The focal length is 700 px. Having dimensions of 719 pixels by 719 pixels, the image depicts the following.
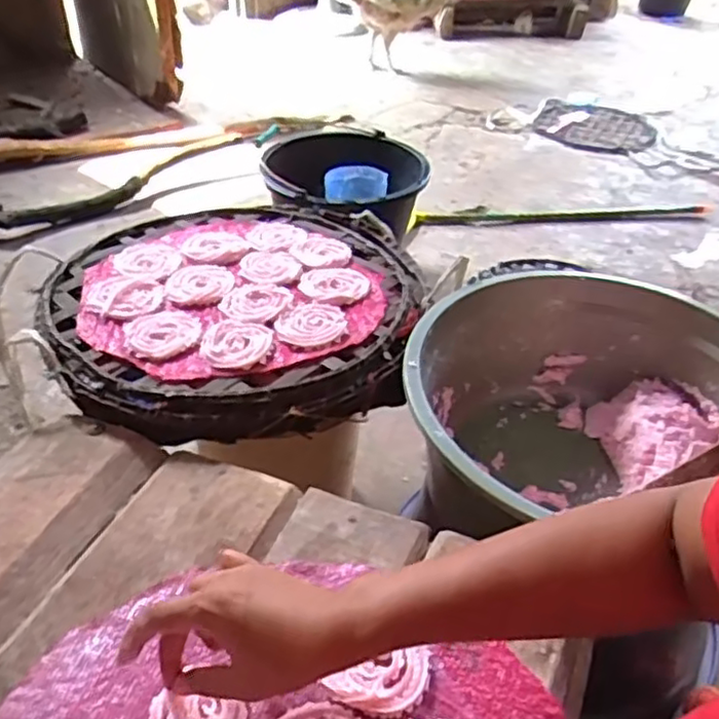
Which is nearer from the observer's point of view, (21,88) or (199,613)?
(199,613)

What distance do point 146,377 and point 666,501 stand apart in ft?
1.557

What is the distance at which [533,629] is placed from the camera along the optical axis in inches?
17.26

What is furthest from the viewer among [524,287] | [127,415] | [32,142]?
[32,142]

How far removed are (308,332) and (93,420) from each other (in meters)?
0.232

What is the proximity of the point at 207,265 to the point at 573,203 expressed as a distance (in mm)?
1242

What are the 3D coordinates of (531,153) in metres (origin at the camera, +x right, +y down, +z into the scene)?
(0.495, -0.592, 2.025)

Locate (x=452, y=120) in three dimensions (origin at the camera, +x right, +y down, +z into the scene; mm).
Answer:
(299, -768, 2266)

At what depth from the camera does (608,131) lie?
2.181 meters

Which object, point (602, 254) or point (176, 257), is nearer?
point (176, 257)

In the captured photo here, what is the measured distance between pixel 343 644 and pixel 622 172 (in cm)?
183.0

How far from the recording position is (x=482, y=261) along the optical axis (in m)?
1.570

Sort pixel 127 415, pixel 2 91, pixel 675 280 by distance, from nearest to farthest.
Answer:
pixel 127 415
pixel 675 280
pixel 2 91

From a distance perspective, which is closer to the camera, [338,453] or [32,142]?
[338,453]

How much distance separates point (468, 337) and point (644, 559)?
1.528 feet

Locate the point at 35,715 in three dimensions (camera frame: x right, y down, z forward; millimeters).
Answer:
(-212, 233, 461)

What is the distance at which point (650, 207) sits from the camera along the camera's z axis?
70.06 inches

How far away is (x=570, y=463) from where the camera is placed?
855 millimetres

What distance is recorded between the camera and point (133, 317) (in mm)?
770

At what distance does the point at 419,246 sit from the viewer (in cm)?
163.0

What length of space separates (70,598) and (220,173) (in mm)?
1418

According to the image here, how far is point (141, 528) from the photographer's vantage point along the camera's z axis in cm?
59.4

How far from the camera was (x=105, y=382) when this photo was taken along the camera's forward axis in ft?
2.262
